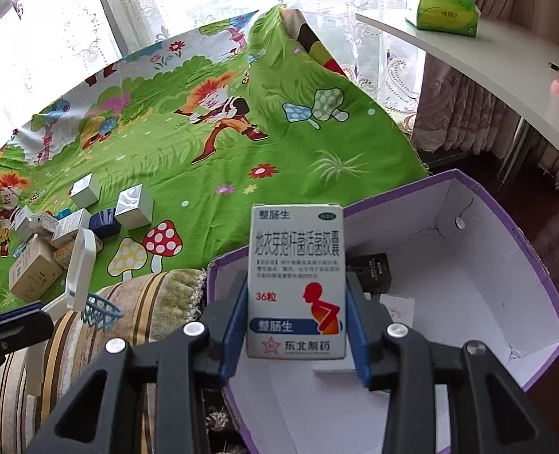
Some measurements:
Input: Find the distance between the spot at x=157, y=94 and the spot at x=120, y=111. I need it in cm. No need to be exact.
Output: I get 11 cm.
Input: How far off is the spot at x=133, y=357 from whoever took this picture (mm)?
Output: Its depth is about 69 mm.
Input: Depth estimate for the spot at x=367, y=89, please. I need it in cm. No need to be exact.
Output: It's about 77 cm away.
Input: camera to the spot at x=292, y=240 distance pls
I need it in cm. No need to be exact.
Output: Maybe 11 cm.
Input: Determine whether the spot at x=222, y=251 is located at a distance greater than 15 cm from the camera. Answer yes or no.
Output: yes
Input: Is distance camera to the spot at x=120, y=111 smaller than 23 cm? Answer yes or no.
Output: no
